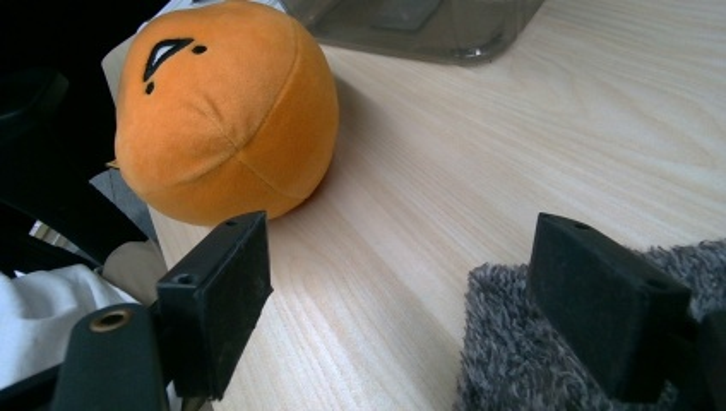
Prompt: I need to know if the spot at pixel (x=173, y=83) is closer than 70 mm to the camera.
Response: No

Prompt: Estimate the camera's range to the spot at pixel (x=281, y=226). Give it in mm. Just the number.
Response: 220

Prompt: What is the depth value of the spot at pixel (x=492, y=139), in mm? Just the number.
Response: 202

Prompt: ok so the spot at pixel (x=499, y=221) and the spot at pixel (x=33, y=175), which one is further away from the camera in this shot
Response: spot at pixel (x=33, y=175)

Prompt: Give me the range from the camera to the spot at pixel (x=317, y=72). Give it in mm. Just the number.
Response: 179

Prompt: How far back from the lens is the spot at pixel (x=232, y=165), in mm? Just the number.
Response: 157

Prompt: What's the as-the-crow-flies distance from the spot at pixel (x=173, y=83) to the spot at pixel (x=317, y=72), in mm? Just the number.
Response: 64

